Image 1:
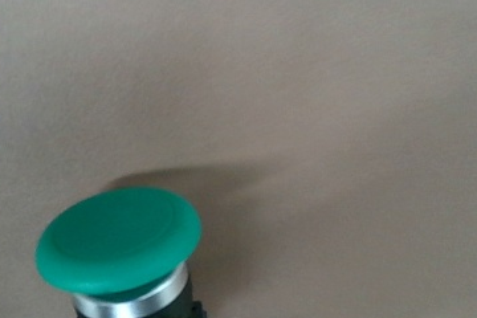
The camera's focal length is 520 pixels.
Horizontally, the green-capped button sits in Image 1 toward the left.
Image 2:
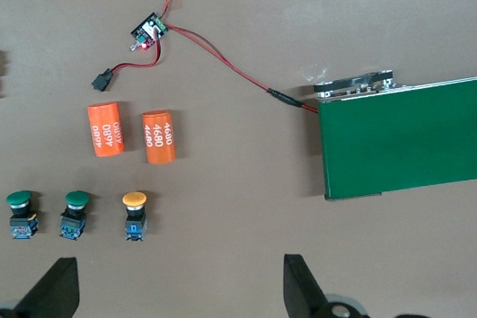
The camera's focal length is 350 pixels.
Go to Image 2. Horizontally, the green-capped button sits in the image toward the left.
